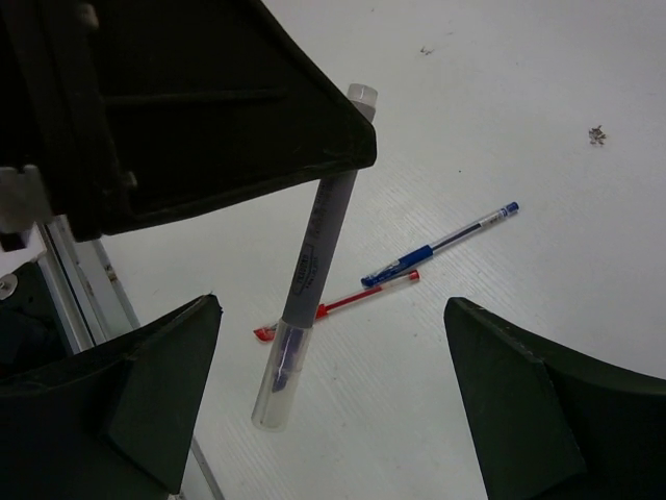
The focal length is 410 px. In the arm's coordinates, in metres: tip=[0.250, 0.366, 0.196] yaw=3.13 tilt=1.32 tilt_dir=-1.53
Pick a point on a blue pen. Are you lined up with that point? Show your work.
Blue pen: pixel (414, 257)
Where the gripper would land, going straight down: (329, 305)
Offset right in the image ≈ 0.032 m
Offset up in the image ≈ 0.099 m
Image right, in the arm's axes = (cos(yaw), sin(yaw)) = (cos(3.13), sin(3.13)) = (-1.000, 0.012)
Image up, in the arm's axes = (-sin(yaw), cos(yaw)) = (-0.012, -1.000)
Move = offset right * image right + offset up * image up = 0.032 * (-1.000, 0.012) + 0.099 * (-0.012, -1.000) = (-0.033, -0.099) m
Goal = tip + move = (0.250, 0.366) + (-0.033, -0.099) = (0.217, 0.267) m
Length of the move = sqrt((-0.033)^2 + (-0.099)^2) = 0.104 m
Lined up (within 0.02 m)? 0.104 >= 0.02, so no
